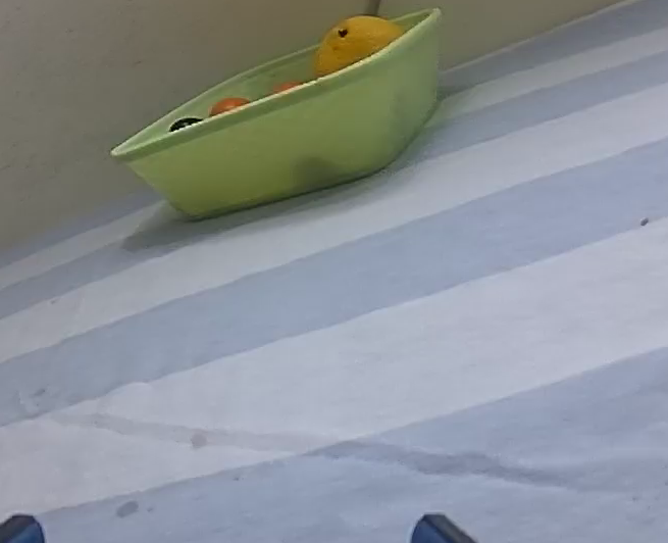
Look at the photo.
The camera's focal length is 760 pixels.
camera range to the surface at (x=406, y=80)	38 centimeters.
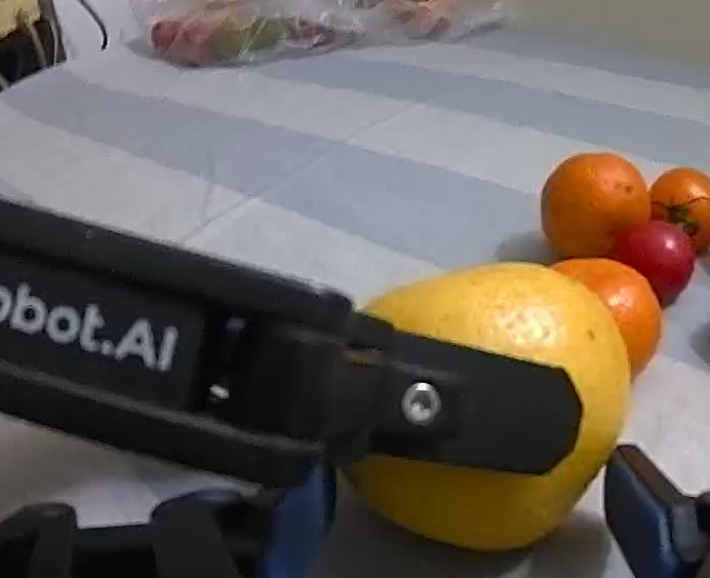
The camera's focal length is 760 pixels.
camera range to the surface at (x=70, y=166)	42 centimeters.
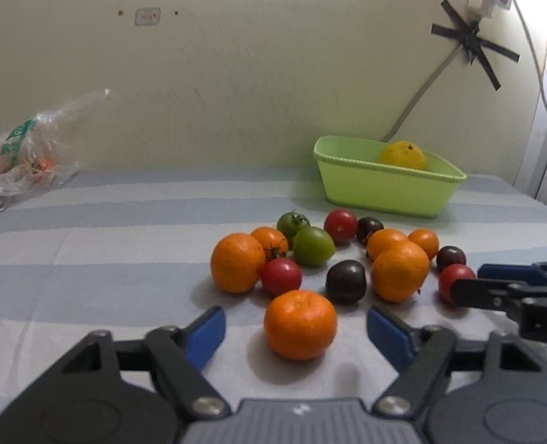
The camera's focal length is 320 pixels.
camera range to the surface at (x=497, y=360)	6 centimeters.
